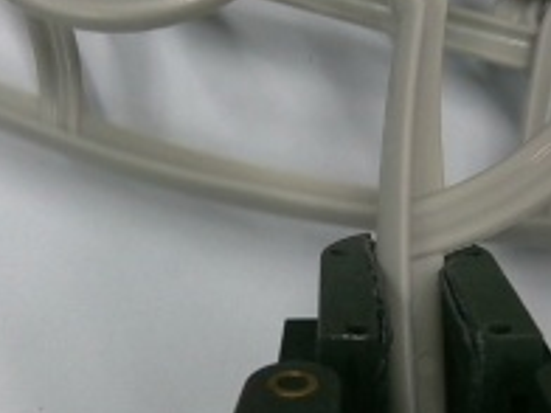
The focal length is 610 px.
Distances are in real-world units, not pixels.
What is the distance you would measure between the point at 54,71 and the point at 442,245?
0.093 meters

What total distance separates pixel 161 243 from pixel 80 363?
0.105 feet

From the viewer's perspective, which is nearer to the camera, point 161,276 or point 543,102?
point 543,102

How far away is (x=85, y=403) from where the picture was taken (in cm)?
13.5

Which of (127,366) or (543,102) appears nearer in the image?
(543,102)

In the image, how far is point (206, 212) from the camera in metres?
0.146

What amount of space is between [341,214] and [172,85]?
0.068 metres

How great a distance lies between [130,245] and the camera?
0.146 m

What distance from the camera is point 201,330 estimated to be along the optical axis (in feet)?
0.449

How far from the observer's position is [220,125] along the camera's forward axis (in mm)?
154

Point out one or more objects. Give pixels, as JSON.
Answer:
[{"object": "grey hanger", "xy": [414, 125]}]

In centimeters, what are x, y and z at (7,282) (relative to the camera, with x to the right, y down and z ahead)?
(-6.1, 1.8, 14.7)

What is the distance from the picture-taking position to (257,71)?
157 millimetres

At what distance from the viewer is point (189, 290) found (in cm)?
14.0

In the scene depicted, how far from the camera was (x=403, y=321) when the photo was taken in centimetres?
8.1

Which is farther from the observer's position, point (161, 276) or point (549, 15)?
point (161, 276)

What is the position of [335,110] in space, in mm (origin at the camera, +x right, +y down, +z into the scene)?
(15, -23, 151)

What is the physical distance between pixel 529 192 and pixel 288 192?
1.93 inches
